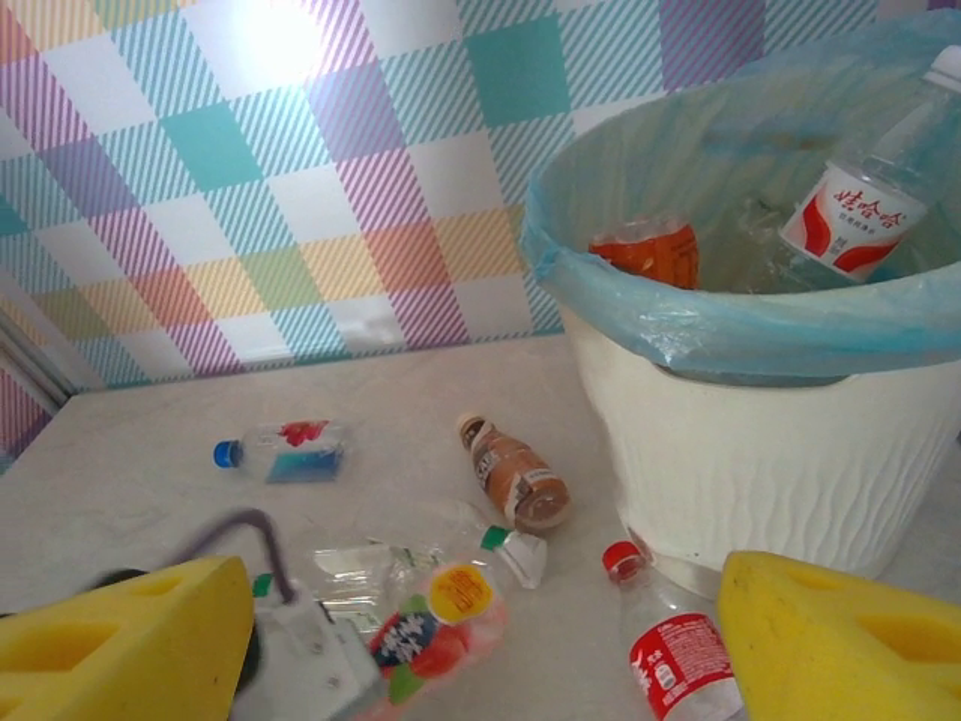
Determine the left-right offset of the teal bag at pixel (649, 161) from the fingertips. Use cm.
11.7 cm right
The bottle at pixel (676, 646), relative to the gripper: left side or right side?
Right
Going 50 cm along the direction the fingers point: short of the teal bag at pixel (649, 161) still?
No
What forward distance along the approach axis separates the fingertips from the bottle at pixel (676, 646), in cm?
Approx. 18.6 cm
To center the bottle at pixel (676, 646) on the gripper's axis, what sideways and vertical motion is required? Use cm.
12.6 cm right and 25.2 cm down
